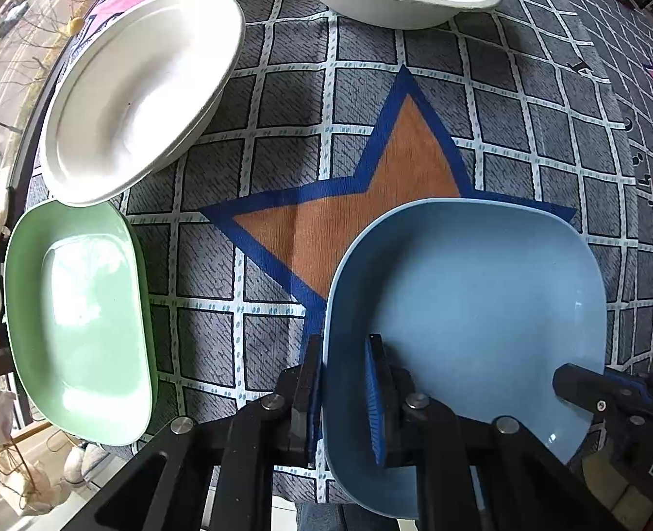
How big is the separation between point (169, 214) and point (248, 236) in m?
0.056

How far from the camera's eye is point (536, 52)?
0.493 feet

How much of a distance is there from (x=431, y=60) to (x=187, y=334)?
0.231m

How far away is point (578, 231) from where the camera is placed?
147 mm

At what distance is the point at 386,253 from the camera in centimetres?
12.9

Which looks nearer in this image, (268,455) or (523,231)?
(268,455)

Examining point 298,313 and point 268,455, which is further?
point 298,313

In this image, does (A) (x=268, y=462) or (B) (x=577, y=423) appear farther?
(B) (x=577, y=423)

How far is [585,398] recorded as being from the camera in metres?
0.095

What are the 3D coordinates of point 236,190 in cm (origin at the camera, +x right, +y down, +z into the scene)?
(-5.1, -4.2, 16.1)

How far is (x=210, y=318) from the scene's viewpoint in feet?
0.526

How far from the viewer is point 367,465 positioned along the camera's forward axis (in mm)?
108

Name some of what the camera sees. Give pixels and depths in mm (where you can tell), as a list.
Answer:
- green plate (78,317)
- blue square plate (476,306): 132 mm

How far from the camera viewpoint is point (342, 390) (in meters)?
0.117

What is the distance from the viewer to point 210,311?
0.527ft

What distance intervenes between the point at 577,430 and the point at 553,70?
257 millimetres

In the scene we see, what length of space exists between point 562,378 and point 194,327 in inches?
8.17

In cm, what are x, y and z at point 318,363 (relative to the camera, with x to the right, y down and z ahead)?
(-0.3, 3.5, 10.4)
